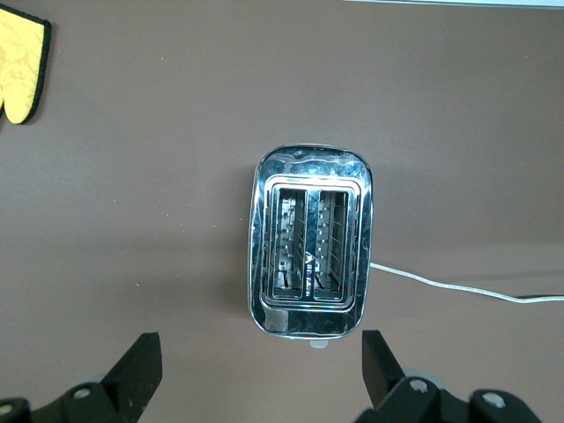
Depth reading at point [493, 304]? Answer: 62.2 cm
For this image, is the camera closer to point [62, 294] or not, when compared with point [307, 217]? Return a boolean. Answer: false
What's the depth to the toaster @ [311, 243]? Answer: 43.8 cm
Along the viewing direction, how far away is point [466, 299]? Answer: 62.1 cm
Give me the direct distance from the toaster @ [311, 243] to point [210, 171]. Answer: 25.7 cm
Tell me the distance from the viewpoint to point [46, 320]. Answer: 60.8 cm
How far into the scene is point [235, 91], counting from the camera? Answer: 59.3 cm
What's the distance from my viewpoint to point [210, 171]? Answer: 60.0 cm
